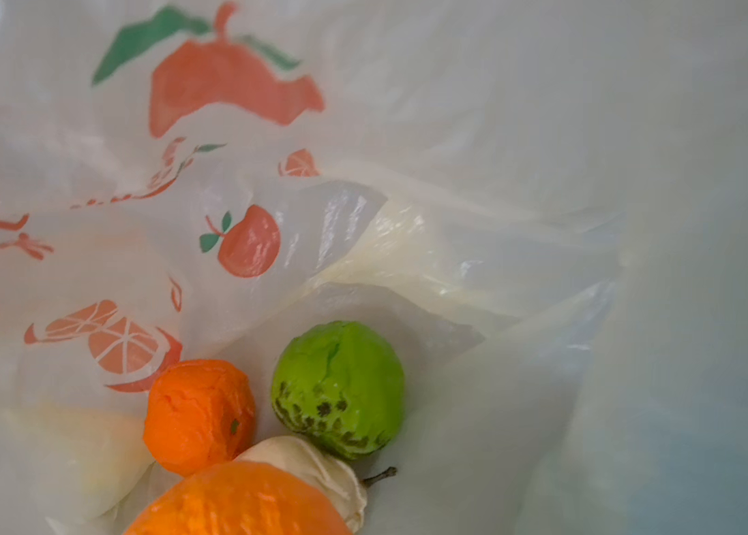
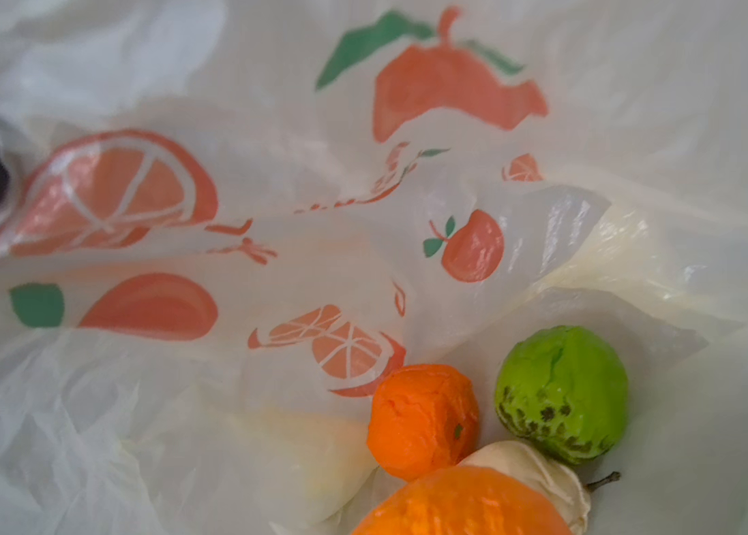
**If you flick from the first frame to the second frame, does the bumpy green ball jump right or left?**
Right

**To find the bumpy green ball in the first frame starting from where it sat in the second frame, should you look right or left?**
Left

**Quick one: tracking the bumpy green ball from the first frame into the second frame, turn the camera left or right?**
Right

